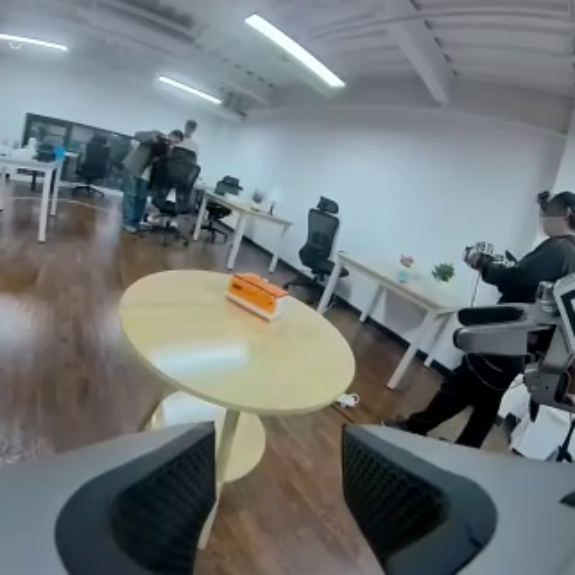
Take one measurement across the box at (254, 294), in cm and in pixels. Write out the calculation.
Real size ≈ 14.9 cm
Endpoints: (229, 280), (276, 306)
Size in pixels = √((276 - 229)² + (306 - 280)²) = 54 px
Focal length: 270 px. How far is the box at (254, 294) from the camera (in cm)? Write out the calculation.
Depth = focal length × real size / size in pixels = 270 × 14.9 / 54 = 74.5 cm
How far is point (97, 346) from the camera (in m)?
1.306
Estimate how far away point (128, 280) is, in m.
2.108
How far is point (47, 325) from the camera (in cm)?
126.6
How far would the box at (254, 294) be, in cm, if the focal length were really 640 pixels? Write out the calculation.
Depth = focal length × real size / size in pixels = 640 × 14.9 / 54 = 176.6 cm
